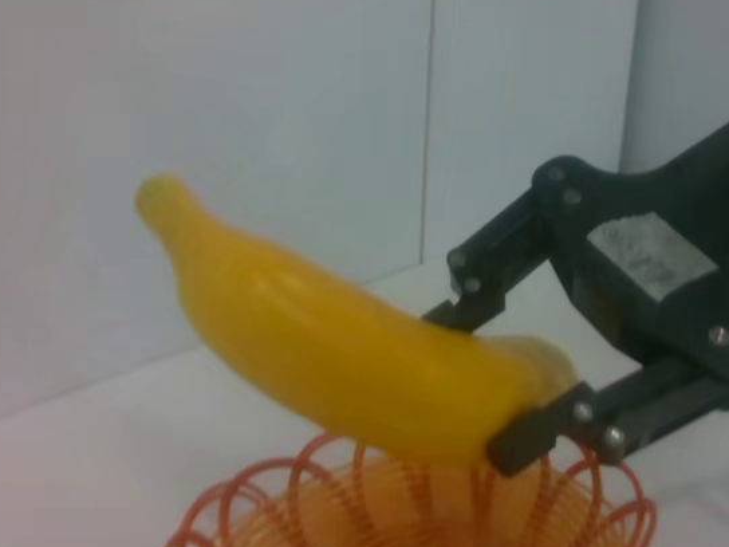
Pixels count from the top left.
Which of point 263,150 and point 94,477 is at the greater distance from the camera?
point 263,150
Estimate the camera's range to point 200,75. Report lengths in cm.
45.2 cm
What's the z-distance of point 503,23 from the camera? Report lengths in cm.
65.8 cm
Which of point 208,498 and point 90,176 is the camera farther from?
point 90,176
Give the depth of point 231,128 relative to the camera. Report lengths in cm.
47.8 cm
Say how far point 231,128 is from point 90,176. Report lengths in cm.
9.4 cm
